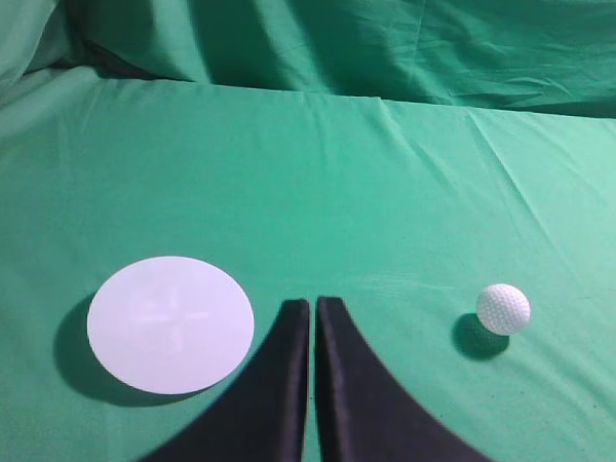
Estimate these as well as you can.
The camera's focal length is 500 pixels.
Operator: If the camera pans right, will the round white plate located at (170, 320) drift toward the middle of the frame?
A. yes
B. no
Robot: B
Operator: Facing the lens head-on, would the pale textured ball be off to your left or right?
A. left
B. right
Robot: A
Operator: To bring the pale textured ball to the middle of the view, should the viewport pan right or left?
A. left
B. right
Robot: B
